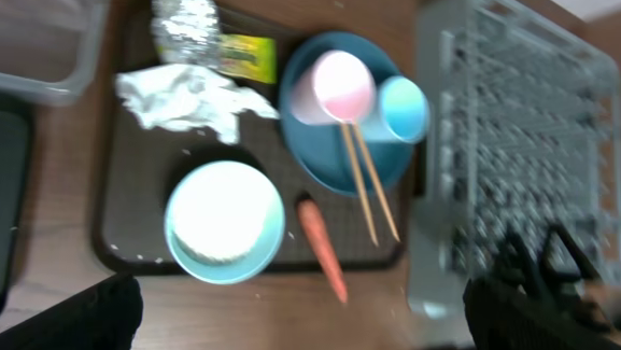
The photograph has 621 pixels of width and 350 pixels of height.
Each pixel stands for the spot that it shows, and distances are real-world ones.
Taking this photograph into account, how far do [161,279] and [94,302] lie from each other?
306mm

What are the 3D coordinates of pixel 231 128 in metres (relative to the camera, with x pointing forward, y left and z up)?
(0.393, 0.089, 0.052)

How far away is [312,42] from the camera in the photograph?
420 millimetres

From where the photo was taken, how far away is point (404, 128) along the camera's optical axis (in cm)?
43.6

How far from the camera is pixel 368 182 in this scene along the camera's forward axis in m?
0.455

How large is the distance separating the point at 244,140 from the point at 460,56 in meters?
0.340

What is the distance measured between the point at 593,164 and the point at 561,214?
152 mm

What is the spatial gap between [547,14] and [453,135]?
54.4 cm

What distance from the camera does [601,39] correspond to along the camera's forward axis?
852mm

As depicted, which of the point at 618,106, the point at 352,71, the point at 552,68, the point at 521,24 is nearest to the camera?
the point at 352,71

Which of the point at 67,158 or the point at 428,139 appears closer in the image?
the point at 67,158

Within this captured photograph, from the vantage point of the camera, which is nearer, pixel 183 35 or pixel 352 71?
pixel 183 35

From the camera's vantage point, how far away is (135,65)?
352mm

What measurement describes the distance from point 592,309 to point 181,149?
0.457 m

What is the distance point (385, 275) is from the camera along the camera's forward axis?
1.676 feet

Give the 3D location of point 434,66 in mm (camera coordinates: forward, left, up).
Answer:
(527, -186, 164)

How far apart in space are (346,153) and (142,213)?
26.3 cm

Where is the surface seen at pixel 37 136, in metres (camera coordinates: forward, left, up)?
(0.308, 0.248, 0.035)

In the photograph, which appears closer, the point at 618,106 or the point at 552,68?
the point at 552,68

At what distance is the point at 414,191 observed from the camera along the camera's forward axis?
0.536m

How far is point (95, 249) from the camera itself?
32.6 cm

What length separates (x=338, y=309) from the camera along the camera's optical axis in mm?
466

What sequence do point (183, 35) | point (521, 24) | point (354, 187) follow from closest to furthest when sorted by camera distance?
point (183, 35) < point (354, 187) < point (521, 24)
